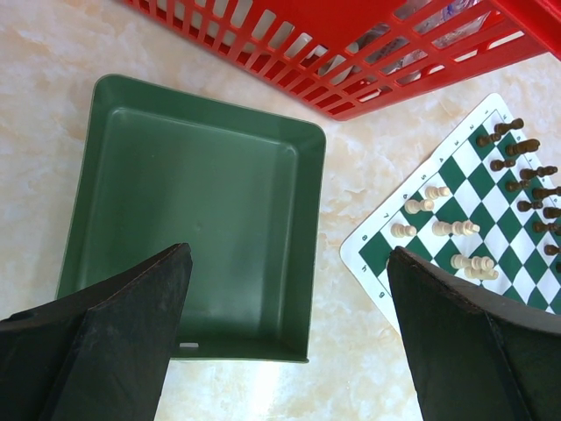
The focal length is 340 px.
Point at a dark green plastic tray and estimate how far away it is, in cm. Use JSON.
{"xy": [219, 177], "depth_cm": 32.2}
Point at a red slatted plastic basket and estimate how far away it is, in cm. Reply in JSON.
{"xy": [287, 41], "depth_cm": 25.8}
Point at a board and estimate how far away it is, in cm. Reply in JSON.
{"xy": [479, 199], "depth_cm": 43.9}
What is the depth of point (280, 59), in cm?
28.3
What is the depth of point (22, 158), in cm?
26.8
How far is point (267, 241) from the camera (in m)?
0.334
